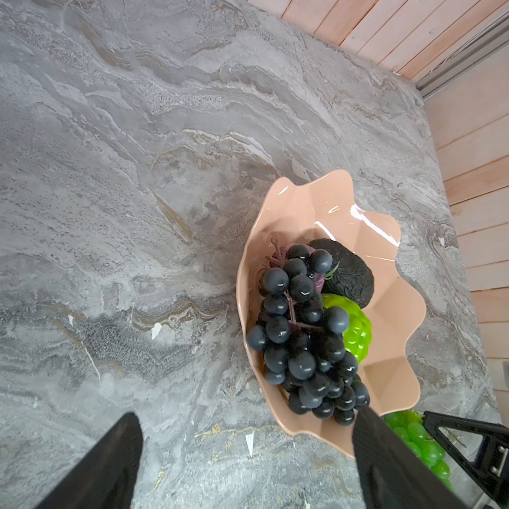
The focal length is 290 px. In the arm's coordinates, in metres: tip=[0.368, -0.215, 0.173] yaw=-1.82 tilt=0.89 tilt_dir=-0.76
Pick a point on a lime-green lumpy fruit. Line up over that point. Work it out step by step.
Lime-green lumpy fruit: pixel (358, 333)
Going straight down, the gripper lands at: (140, 383)
Gap right in the picture: about 0.167 m
Gap up in the picture: about 0.035 m
Picture right, in the arm's axes = (cos(yaw), sin(yaw)) = (cos(-1.82), sin(-1.82)) = (-0.247, -0.969)
Picture up, in the arm's axes = (-sin(yaw), cos(yaw)) = (0.969, -0.247)
Move = gap right * picture right + gap up * picture up = 0.167 * (-0.247, -0.969) + 0.035 * (0.969, -0.247) = (-0.007, -0.170) m
Target = tip + move = (0.368, -0.215) + (-0.007, -0.170) = (0.361, -0.385) m
Distance to move = sqrt((-0.007)^2 + (-0.170)^2) = 0.170 m
Already lined up (within 0.02 m)? 0.170 >= 0.02, so no
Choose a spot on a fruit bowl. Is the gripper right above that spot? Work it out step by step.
Fruit bowl: pixel (313, 211)
Going straight down, the gripper lands at: (140, 383)
Gap right in the picture: about 0.160 m
Gap up in the picture: about 0.161 m
Picture right, in the arm's axes = (cos(yaw), sin(yaw)) = (cos(-1.82), sin(-1.82)) = (-0.247, -0.969)
Picture up, in the arm's axes = (-sin(yaw), cos(yaw)) = (0.969, -0.247)
Move = gap right * picture right + gap up * picture up = 0.160 * (-0.247, -0.969) + 0.161 * (0.969, -0.247) = (0.116, -0.195) m
Target = tip + move = (0.368, -0.215) + (0.116, -0.195) = (0.484, -0.410) m
Distance to move = sqrt(0.116^2 + (-0.195)^2) = 0.227 m
Lined up (within 0.02 m)? 0.227 >= 0.02, so no
